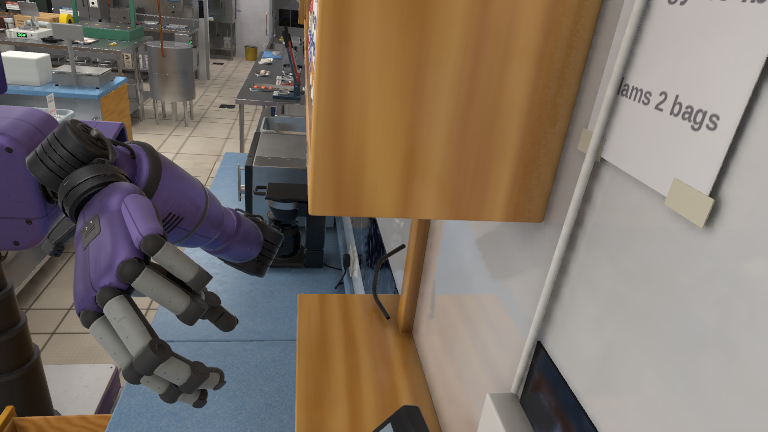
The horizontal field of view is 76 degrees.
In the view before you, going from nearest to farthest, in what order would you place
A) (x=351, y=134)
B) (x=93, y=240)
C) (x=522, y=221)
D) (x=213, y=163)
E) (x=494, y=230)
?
(x=351, y=134), (x=522, y=221), (x=494, y=230), (x=93, y=240), (x=213, y=163)

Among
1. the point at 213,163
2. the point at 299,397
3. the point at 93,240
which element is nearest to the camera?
the point at 93,240

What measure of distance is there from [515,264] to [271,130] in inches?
176.76

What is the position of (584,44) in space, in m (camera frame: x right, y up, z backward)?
(0.146, 0.125, -0.362)

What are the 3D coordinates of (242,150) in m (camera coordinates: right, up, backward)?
(-1.103, 0.511, -3.867)

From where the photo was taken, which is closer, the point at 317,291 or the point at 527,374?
the point at 527,374

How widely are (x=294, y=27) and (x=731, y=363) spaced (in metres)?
8.62

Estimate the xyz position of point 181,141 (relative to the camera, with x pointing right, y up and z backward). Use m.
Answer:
(-2.177, 0.801, -5.332)

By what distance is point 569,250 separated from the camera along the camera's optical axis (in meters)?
0.39

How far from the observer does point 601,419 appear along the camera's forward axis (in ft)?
1.11

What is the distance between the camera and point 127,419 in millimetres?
1217

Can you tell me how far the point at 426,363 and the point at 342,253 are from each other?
119.8 cm

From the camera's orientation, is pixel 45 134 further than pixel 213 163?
No

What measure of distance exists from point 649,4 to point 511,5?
86 millimetres

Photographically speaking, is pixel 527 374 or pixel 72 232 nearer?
pixel 527 374

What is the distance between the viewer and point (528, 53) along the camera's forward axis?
0.36m

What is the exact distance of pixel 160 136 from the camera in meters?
5.41

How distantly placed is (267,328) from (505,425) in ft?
4.14

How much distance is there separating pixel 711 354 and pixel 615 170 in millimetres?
130

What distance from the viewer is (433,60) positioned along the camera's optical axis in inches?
13.82

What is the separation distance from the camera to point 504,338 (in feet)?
1.63

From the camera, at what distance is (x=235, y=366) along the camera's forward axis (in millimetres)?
1416

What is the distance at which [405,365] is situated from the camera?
79.3 cm
